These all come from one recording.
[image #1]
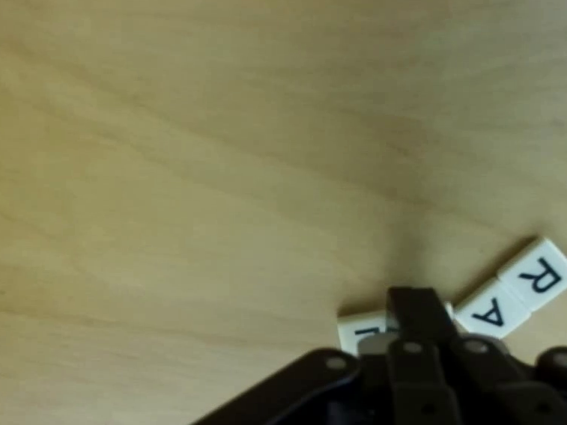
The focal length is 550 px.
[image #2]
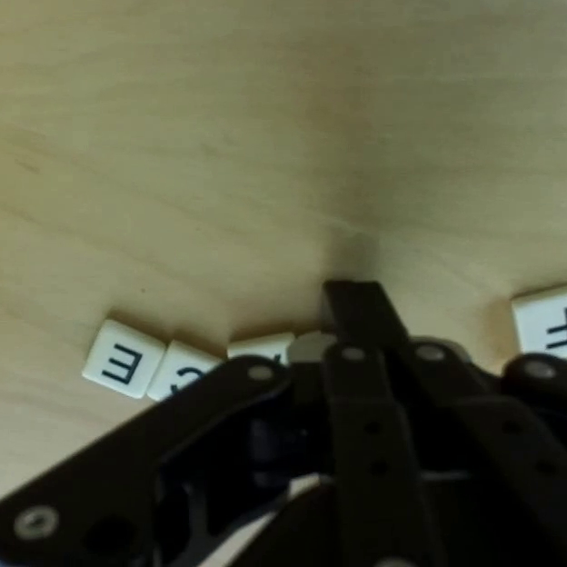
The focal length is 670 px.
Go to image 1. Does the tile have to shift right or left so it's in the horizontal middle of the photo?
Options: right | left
left
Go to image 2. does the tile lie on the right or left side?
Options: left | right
left
